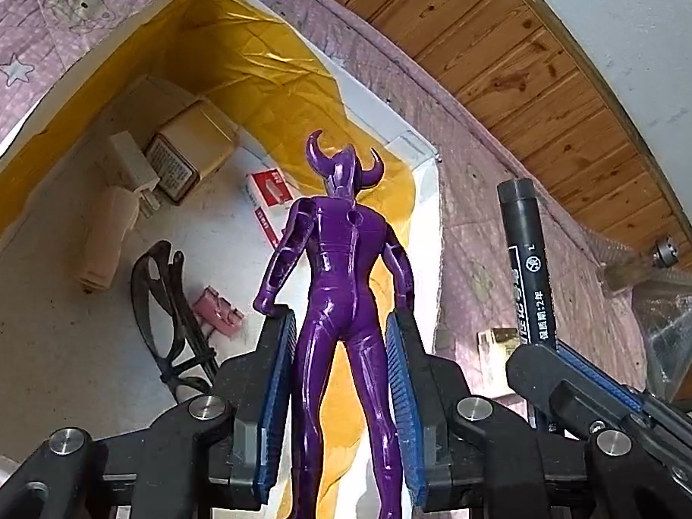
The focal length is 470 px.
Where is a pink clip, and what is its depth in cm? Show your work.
Pixel: (218, 310)
Endpoints: (198, 296), (239, 332)
Size in the image = sqrt((239 - 198)^2 + (332 - 296)^2) = 55 px
Actual size: about 3.7 cm
Distance from the camera = focal length * actual size / size in the image = 470 * 3.7 / 55 = 31.6 cm
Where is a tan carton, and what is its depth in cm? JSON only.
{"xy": [188, 155], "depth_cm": 29.6}
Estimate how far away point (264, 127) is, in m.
0.377
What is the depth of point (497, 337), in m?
0.467
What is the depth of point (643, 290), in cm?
95.3
